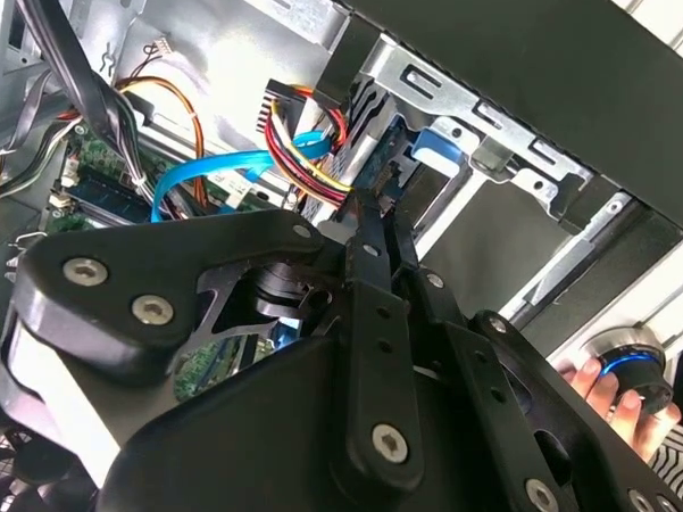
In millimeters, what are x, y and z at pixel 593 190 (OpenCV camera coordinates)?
(82, -21, 146)

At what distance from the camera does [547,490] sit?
0.221 feet

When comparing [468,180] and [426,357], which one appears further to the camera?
[468,180]

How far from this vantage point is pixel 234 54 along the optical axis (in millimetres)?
281

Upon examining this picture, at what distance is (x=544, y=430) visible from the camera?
100 millimetres

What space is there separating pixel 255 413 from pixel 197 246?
0.121ft

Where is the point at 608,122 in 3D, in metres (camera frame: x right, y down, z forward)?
(0.077, -0.039, 0.129)

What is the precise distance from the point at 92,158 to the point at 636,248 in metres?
0.32

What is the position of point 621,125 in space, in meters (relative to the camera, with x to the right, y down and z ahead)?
(0.082, -0.038, 0.129)

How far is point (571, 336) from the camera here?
0.17 meters

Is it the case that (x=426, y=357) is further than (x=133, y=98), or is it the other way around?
(x=133, y=98)

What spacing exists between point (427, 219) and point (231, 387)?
0.386ft

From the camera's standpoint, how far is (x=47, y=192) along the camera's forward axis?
0.33 m

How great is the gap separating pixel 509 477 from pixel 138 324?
59 mm

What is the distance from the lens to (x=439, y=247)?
306mm

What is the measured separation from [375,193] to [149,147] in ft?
0.69

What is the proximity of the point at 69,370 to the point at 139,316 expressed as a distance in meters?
0.01

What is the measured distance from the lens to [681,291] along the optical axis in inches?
14.83

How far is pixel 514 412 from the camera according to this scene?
0.08 metres

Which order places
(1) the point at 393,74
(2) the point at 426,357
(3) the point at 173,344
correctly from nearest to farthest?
1. (3) the point at 173,344
2. (2) the point at 426,357
3. (1) the point at 393,74

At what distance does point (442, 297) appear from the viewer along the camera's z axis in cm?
12.0

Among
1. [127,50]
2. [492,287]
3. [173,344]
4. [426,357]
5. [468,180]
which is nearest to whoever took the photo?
[173,344]

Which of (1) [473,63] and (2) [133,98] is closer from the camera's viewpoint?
(1) [473,63]
